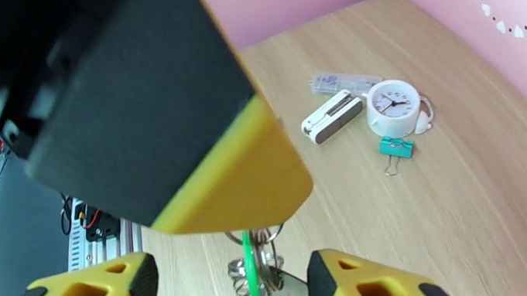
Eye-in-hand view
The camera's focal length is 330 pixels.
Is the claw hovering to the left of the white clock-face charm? yes
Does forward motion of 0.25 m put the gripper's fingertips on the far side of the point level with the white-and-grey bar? no
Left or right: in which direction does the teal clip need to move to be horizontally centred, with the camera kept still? left
